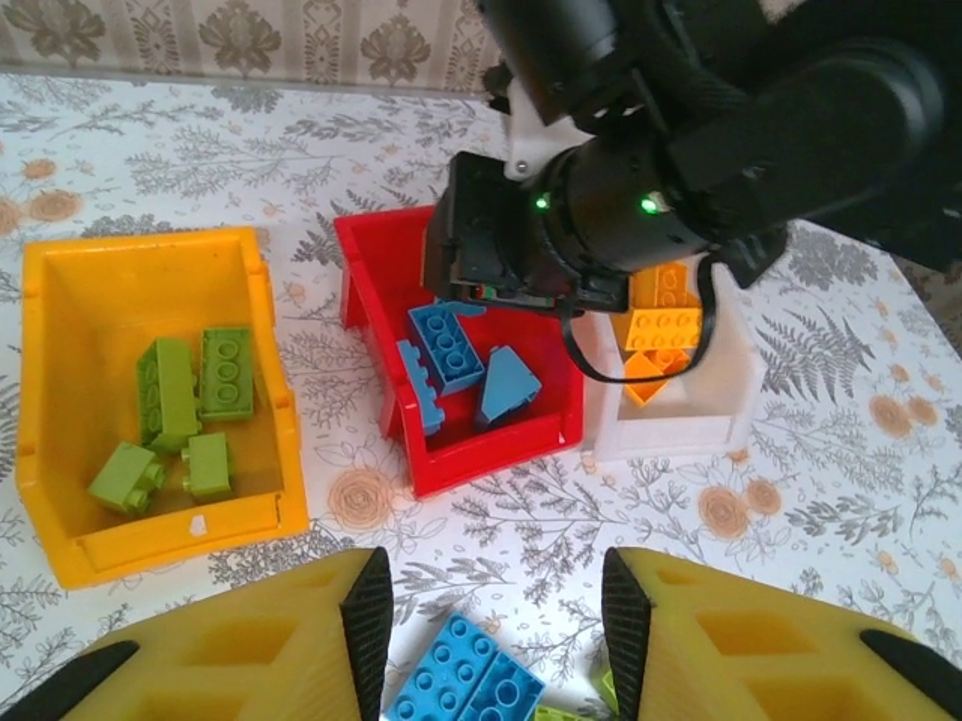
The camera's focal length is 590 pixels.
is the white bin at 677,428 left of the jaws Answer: no
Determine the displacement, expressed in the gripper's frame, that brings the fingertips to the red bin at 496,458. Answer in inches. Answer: The TCP reaches the red bin at 496,458 after a tool-frame translation of 0.2 inches right, 5.6 inches down and 9.2 inches forward.
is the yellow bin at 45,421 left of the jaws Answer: yes
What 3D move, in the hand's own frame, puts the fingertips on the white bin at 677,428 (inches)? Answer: The gripper should go 5.1 inches right, 5.7 inches down and 10.8 inches forward.
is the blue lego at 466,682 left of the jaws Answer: yes
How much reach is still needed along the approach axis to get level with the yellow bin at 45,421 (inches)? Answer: Roughly 6.6 inches.
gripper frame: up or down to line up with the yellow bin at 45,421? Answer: The gripper should go down.
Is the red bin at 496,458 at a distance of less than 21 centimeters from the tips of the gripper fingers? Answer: no
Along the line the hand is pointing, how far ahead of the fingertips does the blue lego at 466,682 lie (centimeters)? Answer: Still 13.7 centimeters.
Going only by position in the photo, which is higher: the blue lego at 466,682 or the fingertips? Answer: The fingertips are higher in the photo.
